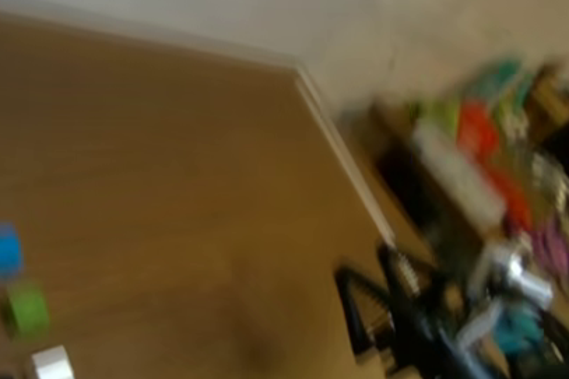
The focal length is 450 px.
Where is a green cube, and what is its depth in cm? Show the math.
Pixel: (27, 304)
Opposite edges: (10, 313), (45, 306)
Apparent span = sqrt((45 - 10)^2 + (313 - 306)^2) = 36 px
True span ≈ 3.0 cm
Distance from the camera = focal length * true span / apparent span = 450 * 3.0 / 36 = 37.5 cm
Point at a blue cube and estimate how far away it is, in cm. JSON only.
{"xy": [2, 241], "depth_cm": 42.4}
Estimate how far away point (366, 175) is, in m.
1.054
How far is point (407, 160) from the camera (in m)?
1.326
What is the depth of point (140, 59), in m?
0.795
